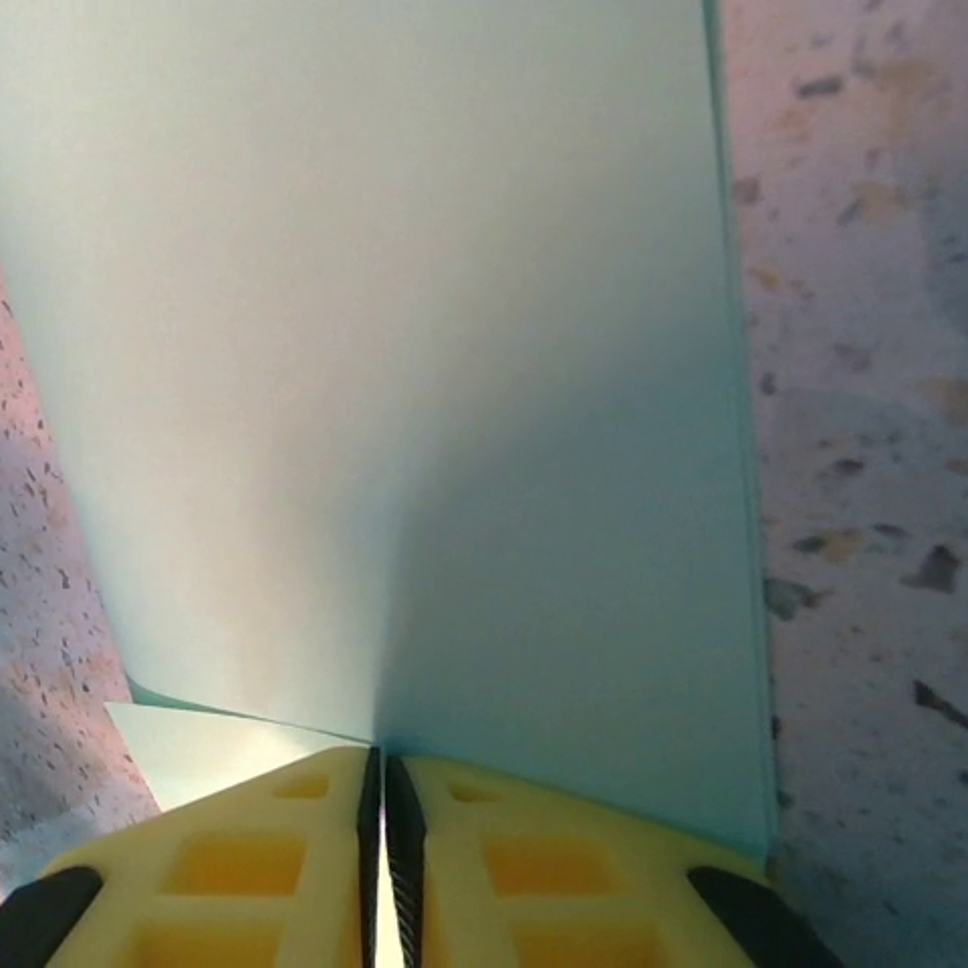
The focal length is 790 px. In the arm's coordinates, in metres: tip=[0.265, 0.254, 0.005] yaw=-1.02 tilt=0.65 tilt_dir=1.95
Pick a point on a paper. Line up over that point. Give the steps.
Paper: at (370, 273)
Going straight down, the gripper lands at: (396, 781)
Gap right in the picture ≈ -0.002 m
Gap up in the picture ≈ 0.059 m
Picture right, in the arm's axes = (cos(yaw), sin(yaw)) = (cos(-1.02), sin(-1.02)) = (0.523, -0.852)
Picture up, in the arm's axes = (-sin(yaw), cos(yaw)) = (0.852, 0.523)
Move = gap right × picture right + gap up × picture up = -0.002 × (0.523, -0.852) + 0.059 × (0.852, 0.523) = (0.049, 0.033) m
New position = tip + move = (0.265, 0.254) + (0.049, 0.033) = (0.314, 0.287) m
Length of the move = √(0.049² + 0.033²) = 0.059 m
Lined up already (within 0.02 m)? 0.059 ≥ 0.02, so no
